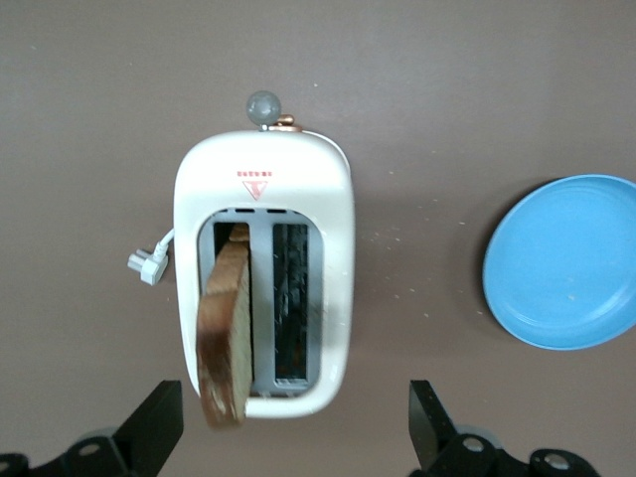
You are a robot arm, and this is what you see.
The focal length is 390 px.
(1) Which side of the blue plate at 559,265 do I nudge, left or right, so it ends up closer to the middle of the image?
Solution: Right
(2) From which side should air be blown at the blue plate at 559,265 to move it toward the photo's middle, left or right?
Solution: Right
